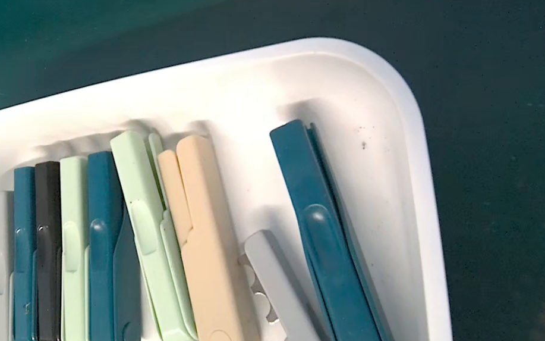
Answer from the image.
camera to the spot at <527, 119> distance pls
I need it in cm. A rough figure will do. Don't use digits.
twenty-five centimetres
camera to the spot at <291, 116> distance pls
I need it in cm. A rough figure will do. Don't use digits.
twenty-five centimetres
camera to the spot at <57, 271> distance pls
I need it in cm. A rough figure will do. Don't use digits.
twenty-seven centimetres
